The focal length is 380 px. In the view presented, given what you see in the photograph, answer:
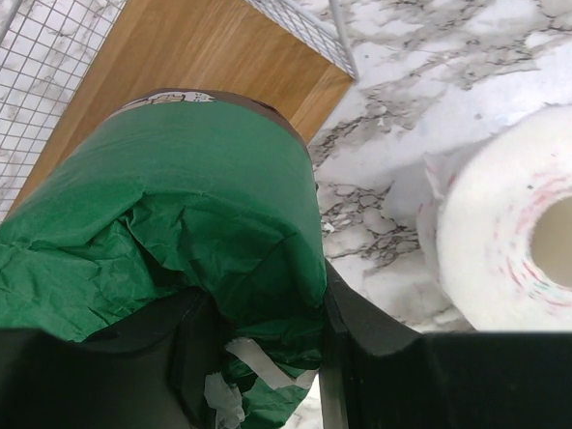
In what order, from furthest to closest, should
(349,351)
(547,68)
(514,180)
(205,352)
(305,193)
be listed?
1. (547,68)
2. (514,180)
3. (305,193)
4. (205,352)
5. (349,351)

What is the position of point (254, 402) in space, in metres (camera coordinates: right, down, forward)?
(-0.010, 0.063, 0.125)

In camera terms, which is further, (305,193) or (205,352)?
(305,193)

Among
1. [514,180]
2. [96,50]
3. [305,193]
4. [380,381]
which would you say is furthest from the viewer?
[96,50]

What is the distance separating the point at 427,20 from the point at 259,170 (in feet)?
0.722

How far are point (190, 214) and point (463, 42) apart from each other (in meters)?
0.248

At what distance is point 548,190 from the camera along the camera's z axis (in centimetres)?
15.2

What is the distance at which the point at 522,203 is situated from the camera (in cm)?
15.5

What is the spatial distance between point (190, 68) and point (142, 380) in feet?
0.936

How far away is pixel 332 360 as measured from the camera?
0.093 m

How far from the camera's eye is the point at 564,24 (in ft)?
0.800

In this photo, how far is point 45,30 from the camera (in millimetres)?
342

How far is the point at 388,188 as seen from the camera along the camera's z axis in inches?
10.96

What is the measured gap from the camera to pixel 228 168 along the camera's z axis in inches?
4.32

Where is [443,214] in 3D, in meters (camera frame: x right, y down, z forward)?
(0.068, 0.000, 0.163)

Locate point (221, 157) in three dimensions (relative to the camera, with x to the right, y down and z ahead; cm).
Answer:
(-1.9, -1.7, 11.4)

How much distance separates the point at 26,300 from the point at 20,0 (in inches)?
14.51

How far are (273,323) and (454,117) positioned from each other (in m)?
0.219

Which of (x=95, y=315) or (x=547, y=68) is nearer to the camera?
(x=95, y=315)

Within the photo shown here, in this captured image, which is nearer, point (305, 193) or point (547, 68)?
point (305, 193)

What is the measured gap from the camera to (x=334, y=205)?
289 mm

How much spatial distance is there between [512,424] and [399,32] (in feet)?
0.948

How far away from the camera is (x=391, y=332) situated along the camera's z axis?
0.241 feet
